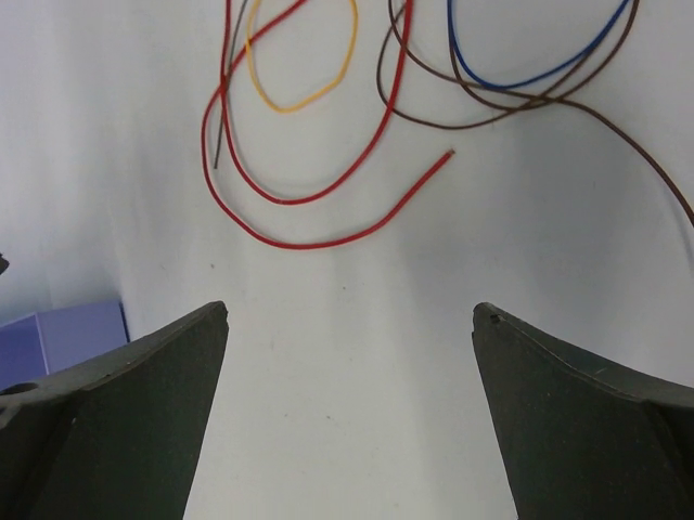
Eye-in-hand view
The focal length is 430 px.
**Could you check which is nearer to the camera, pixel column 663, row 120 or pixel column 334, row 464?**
pixel column 663, row 120

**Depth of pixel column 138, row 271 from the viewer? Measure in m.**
0.393 m

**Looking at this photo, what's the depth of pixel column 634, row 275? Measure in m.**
0.171 m

